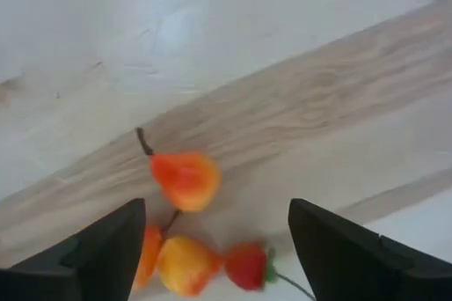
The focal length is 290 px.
What's the camera depth reading for the orange-red pear in millimetres?
Answer: 138 mm
How wide is the orange-yellow fruit where the fingers would close on it in millimetres?
Answer: 30 mm
how far away is the orange-yellow fruit from the camera in this shot
[millimetres]
Answer: 143 mm
How much distance separates the camera from the red strawberry in millimetres?
Answer: 151 mm
